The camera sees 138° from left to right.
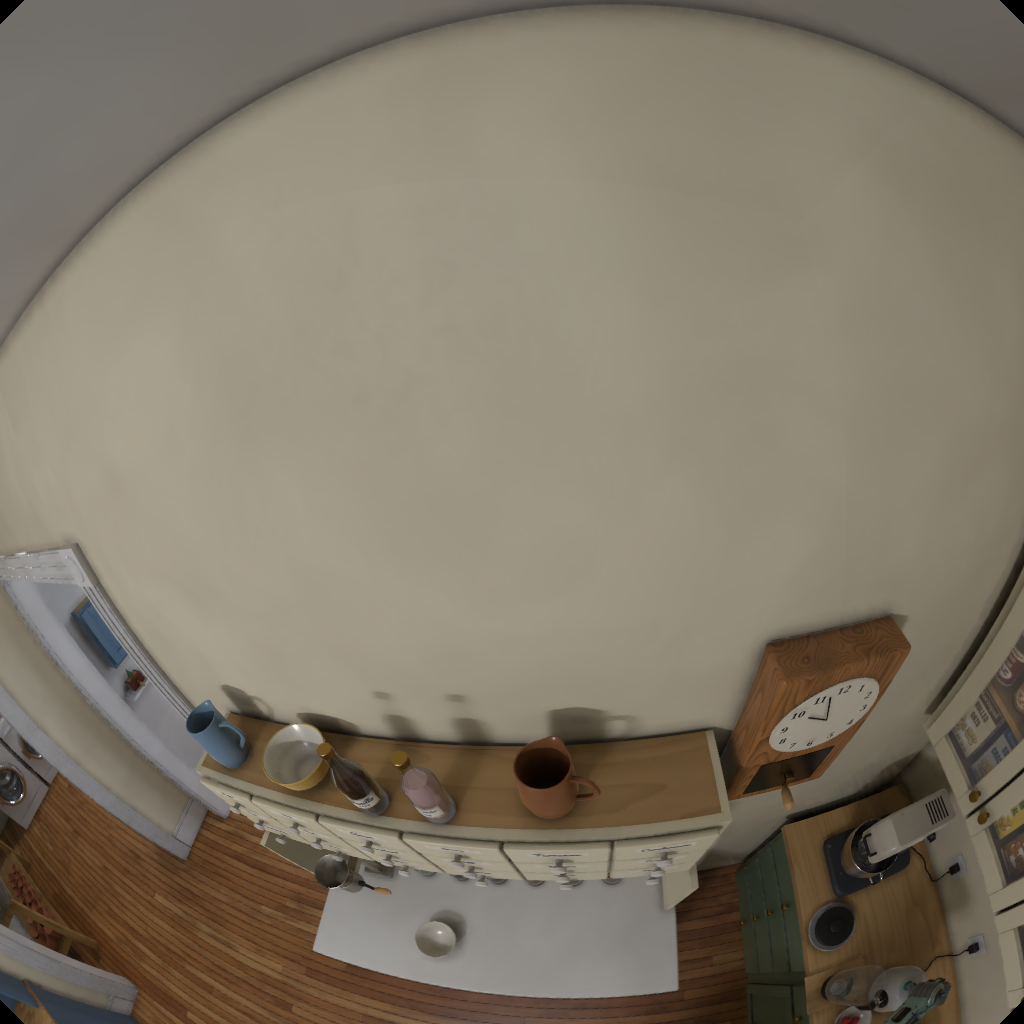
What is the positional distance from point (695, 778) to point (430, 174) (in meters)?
0.964

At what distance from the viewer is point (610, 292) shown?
36.6cm

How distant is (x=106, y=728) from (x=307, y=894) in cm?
154.2

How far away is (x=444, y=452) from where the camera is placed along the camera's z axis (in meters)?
0.469

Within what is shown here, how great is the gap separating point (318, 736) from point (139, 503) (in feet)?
1.957

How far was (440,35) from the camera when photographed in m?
0.226

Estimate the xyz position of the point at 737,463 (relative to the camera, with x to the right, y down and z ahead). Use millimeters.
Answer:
(259, -56, 441)

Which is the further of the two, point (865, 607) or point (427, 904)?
point (427, 904)

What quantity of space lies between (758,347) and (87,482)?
113.4 cm

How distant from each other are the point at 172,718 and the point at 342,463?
2.979 m

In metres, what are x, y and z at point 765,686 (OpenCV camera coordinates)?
(0.413, 0.284, 0.569)

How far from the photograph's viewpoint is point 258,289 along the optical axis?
0.380m

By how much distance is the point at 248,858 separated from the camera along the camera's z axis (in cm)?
171.9

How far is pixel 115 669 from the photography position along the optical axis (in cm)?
166.0

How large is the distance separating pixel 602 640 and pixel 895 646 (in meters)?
0.517

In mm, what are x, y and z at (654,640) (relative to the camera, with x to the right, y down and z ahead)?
(212, 192, 592)

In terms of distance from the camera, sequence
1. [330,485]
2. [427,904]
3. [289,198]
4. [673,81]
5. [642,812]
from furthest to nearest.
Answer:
[427,904] > [642,812] > [330,485] > [289,198] > [673,81]

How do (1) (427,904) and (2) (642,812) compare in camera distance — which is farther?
(1) (427,904)

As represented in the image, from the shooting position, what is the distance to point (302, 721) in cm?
84.6

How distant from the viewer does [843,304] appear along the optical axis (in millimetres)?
328

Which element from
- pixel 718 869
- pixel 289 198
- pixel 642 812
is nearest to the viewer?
pixel 289 198

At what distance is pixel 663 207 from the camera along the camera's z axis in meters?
0.315

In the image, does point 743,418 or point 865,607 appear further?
point 865,607
